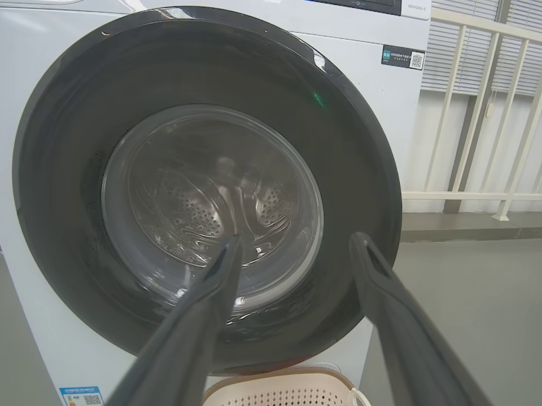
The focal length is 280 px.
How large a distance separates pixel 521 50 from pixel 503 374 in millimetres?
1572

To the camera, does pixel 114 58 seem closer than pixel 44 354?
Yes

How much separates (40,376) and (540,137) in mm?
2485

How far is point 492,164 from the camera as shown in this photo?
1.466 m

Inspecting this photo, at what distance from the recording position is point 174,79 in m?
0.334

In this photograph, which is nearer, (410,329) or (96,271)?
(410,329)

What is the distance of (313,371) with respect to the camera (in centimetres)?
52.0

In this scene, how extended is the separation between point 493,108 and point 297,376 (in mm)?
1770

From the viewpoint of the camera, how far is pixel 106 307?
1.339ft

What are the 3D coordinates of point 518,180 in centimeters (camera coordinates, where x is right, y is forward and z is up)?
(150.6, 151.0, 14.1)

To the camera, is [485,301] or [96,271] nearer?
[96,271]

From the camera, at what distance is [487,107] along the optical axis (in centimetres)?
145.2

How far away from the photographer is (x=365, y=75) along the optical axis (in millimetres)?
380

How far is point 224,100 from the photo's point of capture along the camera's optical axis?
352 millimetres

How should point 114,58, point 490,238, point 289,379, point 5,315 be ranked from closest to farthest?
point 114,58, point 289,379, point 5,315, point 490,238

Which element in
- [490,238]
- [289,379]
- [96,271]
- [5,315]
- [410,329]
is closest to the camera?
[410,329]

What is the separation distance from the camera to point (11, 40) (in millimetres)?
333

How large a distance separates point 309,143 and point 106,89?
242 millimetres

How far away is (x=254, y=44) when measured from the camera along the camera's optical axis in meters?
0.300

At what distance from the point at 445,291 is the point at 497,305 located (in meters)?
0.178

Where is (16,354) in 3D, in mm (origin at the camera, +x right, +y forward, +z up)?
(-662, 718, -395)

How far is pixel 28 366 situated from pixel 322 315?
2.540 ft

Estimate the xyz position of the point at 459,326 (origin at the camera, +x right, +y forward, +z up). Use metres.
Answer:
(0.616, 0.808, -0.405)
